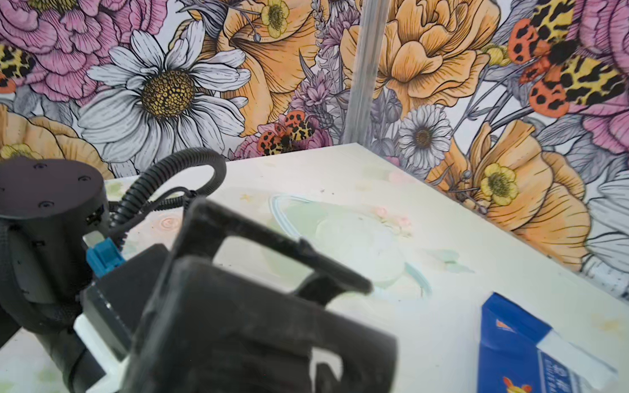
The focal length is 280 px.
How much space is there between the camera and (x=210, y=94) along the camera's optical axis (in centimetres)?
56.4

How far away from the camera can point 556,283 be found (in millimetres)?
390

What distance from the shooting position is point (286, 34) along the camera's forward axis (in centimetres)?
59.9

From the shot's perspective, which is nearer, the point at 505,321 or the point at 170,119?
the point at 505,321

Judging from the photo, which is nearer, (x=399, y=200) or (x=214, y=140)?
(x=399, y=200)

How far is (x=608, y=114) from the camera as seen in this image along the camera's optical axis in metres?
0.40

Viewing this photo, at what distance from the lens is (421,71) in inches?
23.70

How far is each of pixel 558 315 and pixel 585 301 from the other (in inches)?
2.03

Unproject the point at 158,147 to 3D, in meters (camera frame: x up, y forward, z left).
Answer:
(0.093, 0.549, 0.322)

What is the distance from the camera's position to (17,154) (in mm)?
424

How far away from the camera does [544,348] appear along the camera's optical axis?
0.872ft

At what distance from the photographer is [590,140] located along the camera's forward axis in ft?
1.36

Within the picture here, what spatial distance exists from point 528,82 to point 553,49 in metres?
0.04

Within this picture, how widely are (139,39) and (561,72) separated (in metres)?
0.62

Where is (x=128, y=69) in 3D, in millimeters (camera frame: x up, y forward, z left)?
(209, 471, 331)

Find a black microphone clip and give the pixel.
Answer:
(248, 334)

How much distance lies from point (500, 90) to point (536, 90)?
47 millimetres

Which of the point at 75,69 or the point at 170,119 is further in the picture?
the point at 170,119
